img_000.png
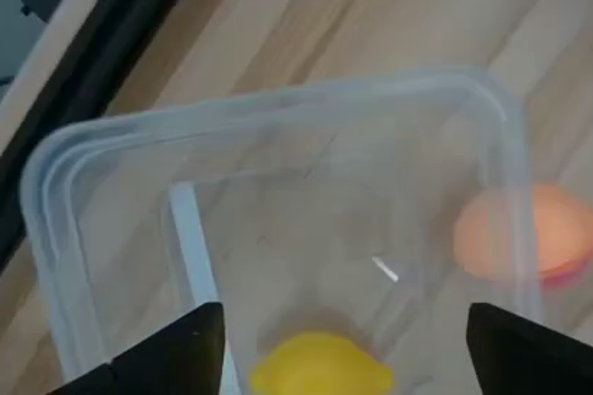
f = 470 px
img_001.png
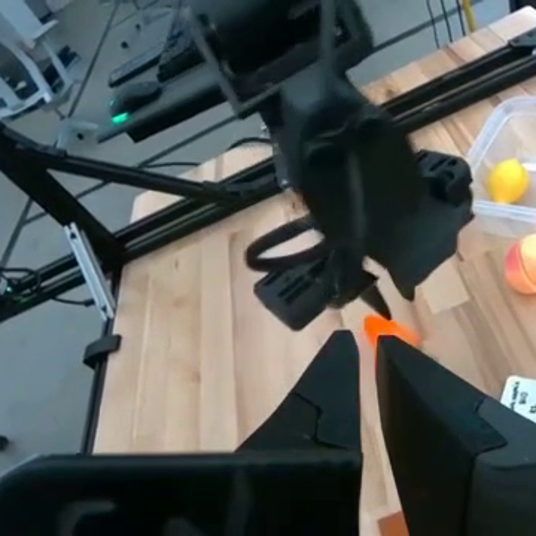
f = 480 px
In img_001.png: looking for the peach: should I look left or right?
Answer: right
